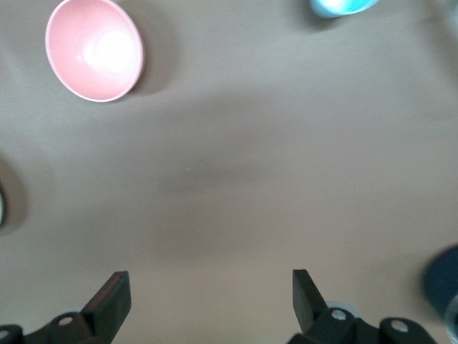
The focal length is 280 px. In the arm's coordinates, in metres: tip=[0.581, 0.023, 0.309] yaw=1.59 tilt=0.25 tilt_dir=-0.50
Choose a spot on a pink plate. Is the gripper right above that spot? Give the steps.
Pink plate: pixel (94, 46)
Where the gripper would land: (245, 148)
Offset right in the image ≈ -0.224 m
Offset up in the image ≈ 0.157 m
Image right, in the arm's axes = (cos(yaw), sin(yaw)) = (cos(1.59), sin(1.59)) = (-0.019, 1.000)
Image up, in the arm's axes = (-sin(yaw), cos(yaw)) = (-1.000, -0.019)
Move = offset right × image right + offset up × image up = -0.224 × (-0.019, 1.000) + 0.157 × (-1.000, -0.019) = (-0.153, -0.227) m
Goal = tip + move = (0.581, 0.023) + (-0.153, -0.227) = (0.428, -0.204) m
Length of the move = √((-0.153)² + (-0.227)²) = 0.274 m
Lined up (within 0.02 m)? 0.274 ≥ 0.02, so no
